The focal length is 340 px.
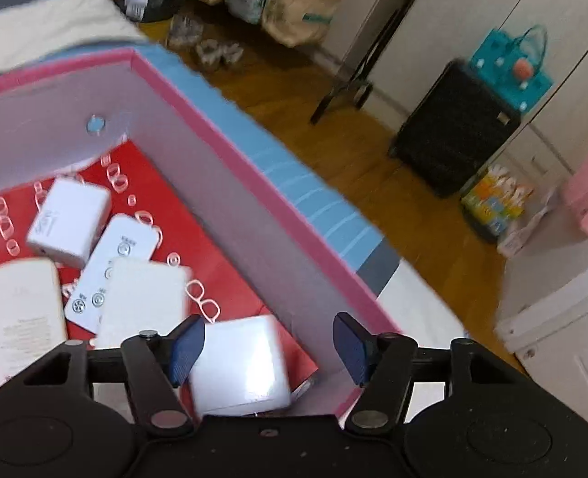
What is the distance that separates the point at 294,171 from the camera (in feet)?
1.282

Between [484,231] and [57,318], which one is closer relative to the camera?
[57,318]

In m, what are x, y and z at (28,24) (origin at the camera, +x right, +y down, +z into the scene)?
(-0.445, -0.376, 0.357)

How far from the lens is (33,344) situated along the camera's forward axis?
0.153 meters

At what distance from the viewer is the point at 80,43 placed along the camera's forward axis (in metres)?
0.380

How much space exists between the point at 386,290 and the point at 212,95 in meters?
0.332

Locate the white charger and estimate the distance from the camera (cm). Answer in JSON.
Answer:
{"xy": [239, 366], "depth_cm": 18.4}

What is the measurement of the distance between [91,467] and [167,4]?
1.144 m

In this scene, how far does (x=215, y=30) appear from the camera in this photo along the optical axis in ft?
4.556

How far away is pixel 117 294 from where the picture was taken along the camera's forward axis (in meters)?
0.188

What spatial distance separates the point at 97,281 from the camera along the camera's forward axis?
19.3 cm

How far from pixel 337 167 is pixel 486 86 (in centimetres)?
66.2

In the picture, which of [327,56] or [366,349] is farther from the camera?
[327,56]

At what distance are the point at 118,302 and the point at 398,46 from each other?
1477 millimetres

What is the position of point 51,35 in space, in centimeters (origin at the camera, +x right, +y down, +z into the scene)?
(-37.8, -33.2, 36.4)

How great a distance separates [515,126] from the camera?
3.383 ft

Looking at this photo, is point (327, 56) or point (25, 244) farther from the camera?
point (327, 56)

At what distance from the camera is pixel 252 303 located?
0.221m
